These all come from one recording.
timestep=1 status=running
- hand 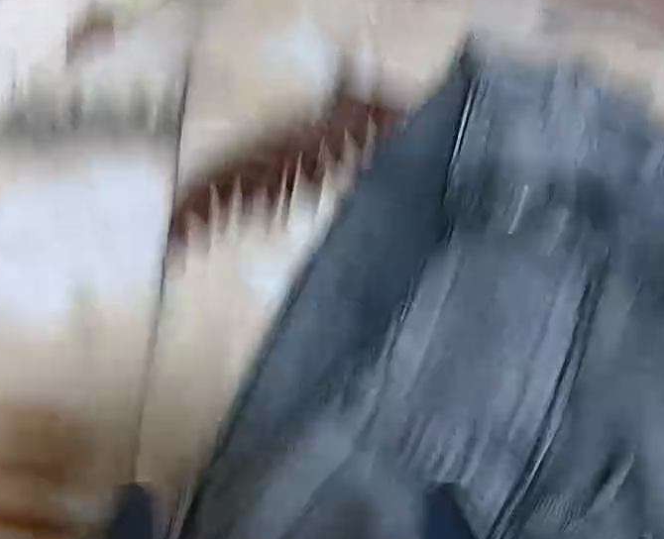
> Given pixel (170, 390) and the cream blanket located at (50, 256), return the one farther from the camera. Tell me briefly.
It's the cream blanket located at (50, 256).
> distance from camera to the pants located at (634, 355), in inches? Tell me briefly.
It's roughly 7.3 inches from the lens.
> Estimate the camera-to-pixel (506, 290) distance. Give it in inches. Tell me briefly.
I'd say 7.8 inches.
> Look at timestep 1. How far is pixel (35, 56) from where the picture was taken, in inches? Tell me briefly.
Around 13.2 inches.
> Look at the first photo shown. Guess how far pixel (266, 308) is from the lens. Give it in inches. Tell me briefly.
It's roughly 8.6 inches from the lens.
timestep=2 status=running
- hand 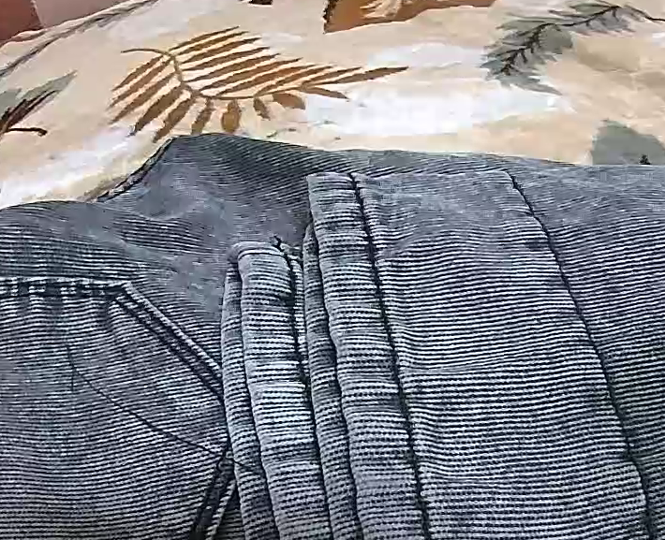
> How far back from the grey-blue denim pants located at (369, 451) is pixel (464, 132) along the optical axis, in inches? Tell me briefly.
Something like 5.3 inches.
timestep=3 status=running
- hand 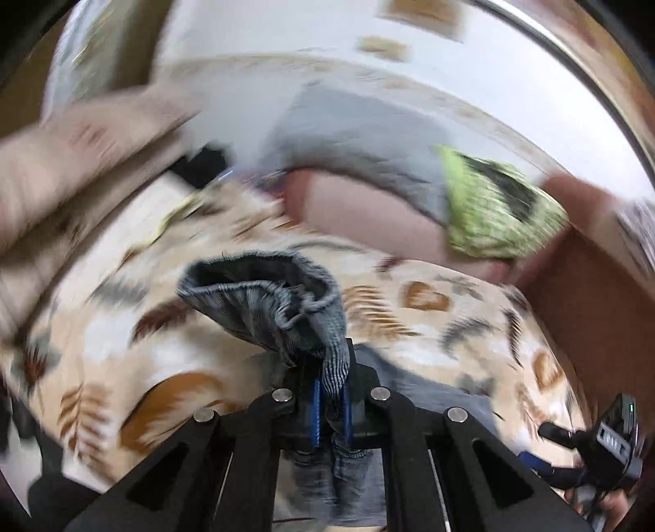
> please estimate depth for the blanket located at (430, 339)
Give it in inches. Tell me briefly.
Roughly 17.4 inches.
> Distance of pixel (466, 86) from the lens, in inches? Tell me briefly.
27.0 inches.
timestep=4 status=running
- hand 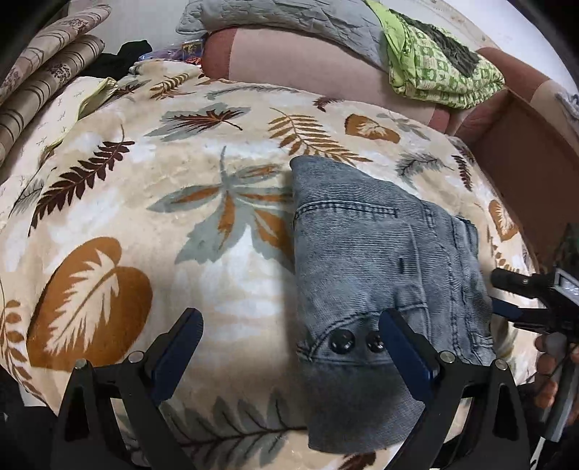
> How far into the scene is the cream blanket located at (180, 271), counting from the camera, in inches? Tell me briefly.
Maybe 6.3 inches.
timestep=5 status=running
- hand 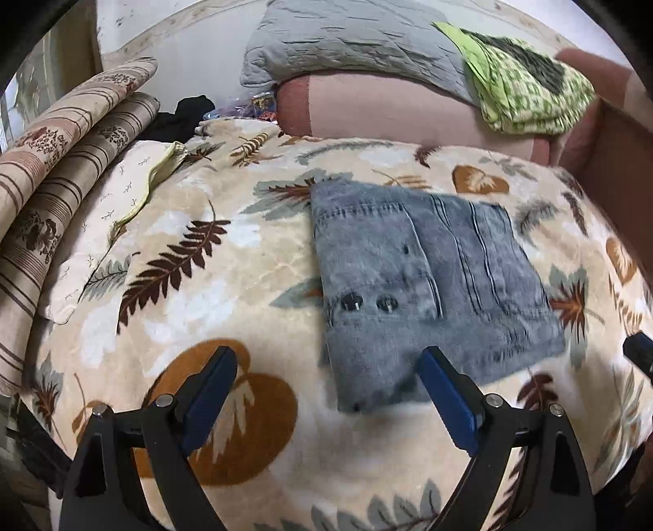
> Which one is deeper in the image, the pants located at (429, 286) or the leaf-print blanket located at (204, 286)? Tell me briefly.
I think the leaf-print blanket.
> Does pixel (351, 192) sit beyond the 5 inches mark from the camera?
Yes
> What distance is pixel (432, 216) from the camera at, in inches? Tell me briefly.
8.9 inches, roughly.
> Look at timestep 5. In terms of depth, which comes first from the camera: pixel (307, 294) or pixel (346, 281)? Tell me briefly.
The closer one is pixel (346, 281).
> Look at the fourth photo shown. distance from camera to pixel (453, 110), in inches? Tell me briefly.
20.1 inches, roughly.
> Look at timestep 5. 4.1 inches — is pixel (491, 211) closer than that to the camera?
No
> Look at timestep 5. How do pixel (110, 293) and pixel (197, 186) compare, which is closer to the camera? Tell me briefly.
Pixel (110, 293) is nearer.
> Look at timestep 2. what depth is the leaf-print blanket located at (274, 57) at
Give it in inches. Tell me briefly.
13.4 inches.
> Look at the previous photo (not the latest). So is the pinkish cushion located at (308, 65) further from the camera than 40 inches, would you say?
No
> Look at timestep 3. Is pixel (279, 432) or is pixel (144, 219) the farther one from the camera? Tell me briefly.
Pixel (144, 219) lies farther out.
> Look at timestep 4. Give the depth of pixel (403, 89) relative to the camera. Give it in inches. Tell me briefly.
It's about 17.6 inches away.
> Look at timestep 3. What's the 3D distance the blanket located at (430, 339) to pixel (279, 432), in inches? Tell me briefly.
Roughly 17.2 inches in a straight line.
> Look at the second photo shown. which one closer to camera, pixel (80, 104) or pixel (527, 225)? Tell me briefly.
Looks like pixel (527, 225).
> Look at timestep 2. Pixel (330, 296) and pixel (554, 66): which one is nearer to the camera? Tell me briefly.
Pixel (330, 296) is closer.
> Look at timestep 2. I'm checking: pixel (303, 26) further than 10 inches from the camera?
Yes
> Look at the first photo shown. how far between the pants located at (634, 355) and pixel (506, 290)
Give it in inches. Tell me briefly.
It's about 1.9 inches.
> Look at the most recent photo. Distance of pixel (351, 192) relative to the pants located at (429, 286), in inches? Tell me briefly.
5.2 inches
